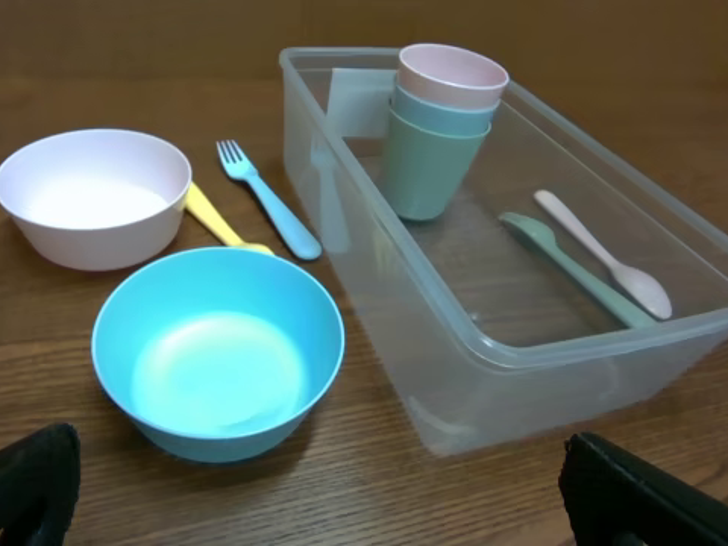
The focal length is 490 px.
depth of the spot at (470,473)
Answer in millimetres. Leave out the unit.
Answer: 255
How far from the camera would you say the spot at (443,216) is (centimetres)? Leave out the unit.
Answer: 42.7
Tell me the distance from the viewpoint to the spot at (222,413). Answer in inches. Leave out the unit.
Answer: 9.7
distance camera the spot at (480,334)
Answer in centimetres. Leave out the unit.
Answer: 19.0
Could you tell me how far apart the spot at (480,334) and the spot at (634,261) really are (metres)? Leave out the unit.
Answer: 0.175
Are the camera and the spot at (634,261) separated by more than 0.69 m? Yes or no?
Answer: no
